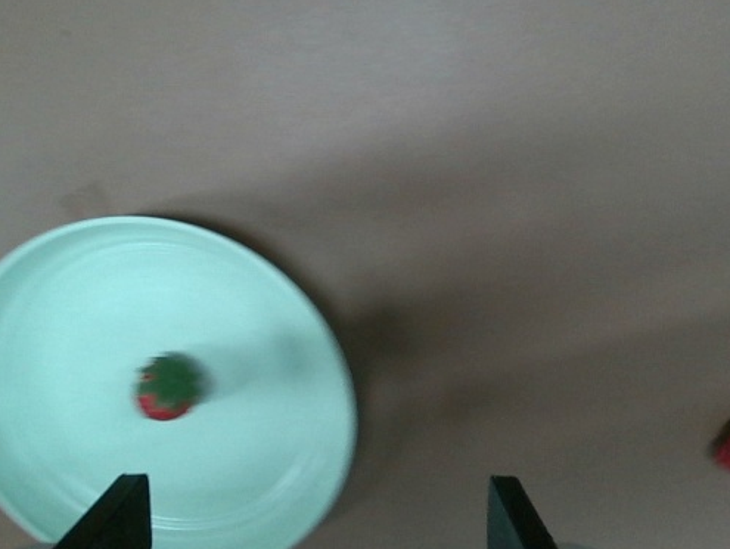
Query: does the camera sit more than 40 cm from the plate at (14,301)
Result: No.
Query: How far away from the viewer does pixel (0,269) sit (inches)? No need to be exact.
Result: 10
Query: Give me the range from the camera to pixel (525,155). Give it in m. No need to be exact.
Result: 0.26
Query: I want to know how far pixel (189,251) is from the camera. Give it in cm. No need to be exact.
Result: 27
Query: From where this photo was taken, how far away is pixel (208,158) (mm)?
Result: 266
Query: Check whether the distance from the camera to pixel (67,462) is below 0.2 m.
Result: No.
